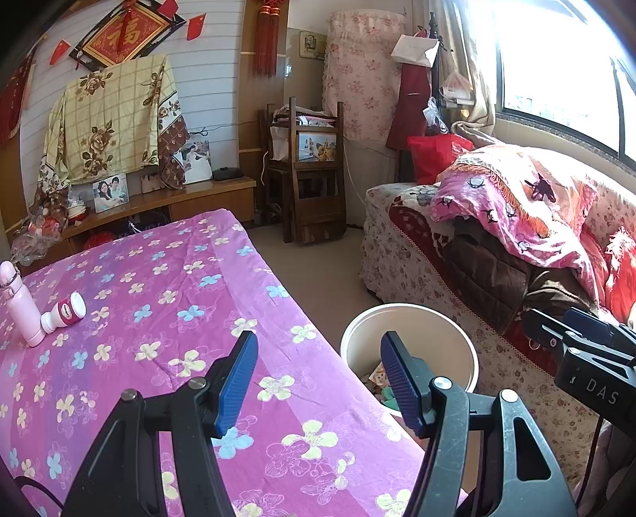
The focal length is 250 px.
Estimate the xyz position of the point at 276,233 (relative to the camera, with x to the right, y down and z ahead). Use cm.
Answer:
(-28.2, -27.6, 166.8)

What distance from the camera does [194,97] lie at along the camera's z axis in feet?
3.75

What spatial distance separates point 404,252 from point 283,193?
87.8cm

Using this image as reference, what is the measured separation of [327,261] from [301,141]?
721mm

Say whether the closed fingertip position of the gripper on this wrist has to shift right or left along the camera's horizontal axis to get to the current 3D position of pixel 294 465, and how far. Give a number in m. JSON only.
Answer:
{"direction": "left", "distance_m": 0.020}

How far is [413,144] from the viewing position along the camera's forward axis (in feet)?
2.97

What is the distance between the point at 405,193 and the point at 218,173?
1246mm

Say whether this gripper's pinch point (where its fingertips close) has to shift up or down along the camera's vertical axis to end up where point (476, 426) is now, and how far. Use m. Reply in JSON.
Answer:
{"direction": "down", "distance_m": 0.019}

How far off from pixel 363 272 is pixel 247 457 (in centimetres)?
97.4

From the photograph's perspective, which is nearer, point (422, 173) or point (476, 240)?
point (476, 240)

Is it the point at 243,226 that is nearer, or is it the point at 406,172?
the point at 406,172

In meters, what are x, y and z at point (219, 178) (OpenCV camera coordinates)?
(-0.644, -0.625, 1.432)

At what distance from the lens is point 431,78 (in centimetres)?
99.2

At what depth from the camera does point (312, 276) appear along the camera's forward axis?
4.053 ft

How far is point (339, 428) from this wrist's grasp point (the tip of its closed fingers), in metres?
0.14

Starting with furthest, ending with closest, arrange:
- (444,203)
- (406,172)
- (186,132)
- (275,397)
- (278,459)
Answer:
(406,172), (186,132), (444,203), (275,397), (278,459)

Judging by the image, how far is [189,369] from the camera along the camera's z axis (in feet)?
0.82

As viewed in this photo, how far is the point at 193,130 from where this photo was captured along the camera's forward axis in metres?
1.26

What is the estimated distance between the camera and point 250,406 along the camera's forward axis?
220mm

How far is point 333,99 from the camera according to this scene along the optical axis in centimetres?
135.7

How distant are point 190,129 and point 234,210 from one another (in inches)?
26.50

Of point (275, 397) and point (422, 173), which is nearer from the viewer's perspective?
point (275, 397)

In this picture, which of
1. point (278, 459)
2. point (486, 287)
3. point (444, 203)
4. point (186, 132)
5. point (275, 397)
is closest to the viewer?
point (278, 459)

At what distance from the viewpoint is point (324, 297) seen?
1096 mm

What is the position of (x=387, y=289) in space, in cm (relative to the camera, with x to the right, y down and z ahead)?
(28.0, 6.4, 95.3)

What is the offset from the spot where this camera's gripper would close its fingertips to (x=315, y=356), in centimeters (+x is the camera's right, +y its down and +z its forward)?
(-0.2, 6.5, 15.4)

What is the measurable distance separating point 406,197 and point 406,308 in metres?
0.41
